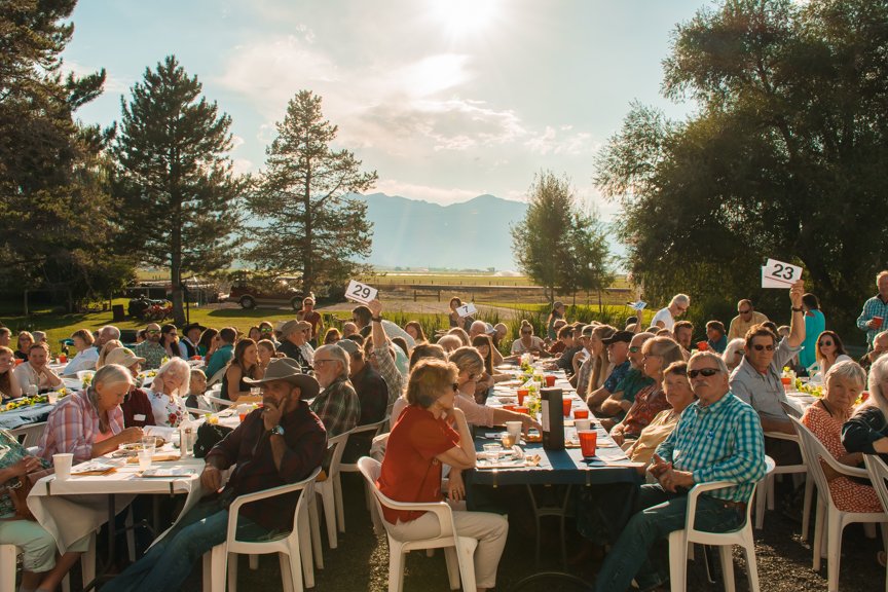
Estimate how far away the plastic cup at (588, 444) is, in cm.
399.2
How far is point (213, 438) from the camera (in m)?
4.40
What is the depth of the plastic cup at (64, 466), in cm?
376.6
